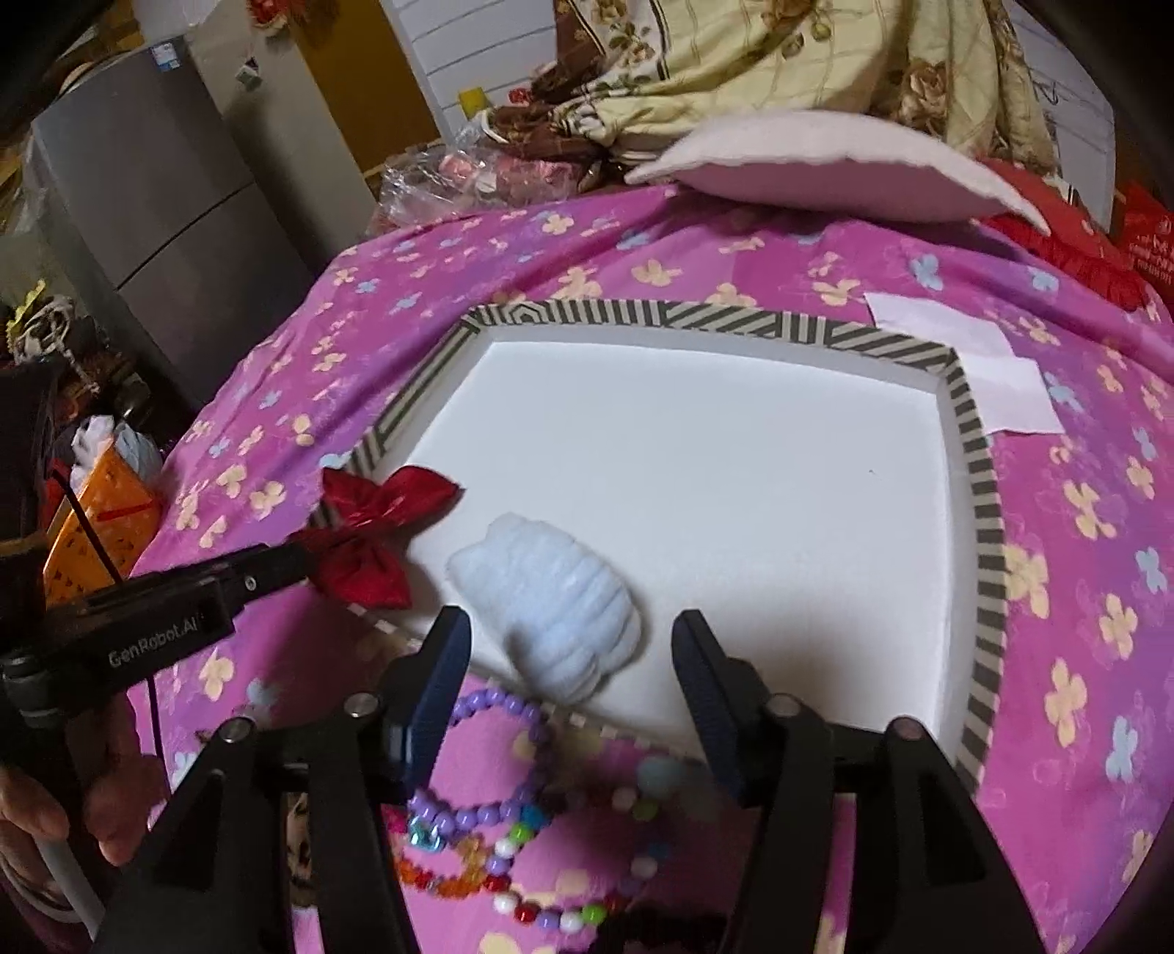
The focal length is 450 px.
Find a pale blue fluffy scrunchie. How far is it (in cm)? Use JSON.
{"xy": [566, 610], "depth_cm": 15.0}
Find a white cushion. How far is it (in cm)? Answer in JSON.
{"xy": [830, 169], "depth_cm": 25.5}
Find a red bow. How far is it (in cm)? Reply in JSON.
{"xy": [382, 507], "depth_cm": 23.3}
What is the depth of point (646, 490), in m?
0.219
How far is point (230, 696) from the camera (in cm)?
21.6
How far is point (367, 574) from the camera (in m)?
0.190
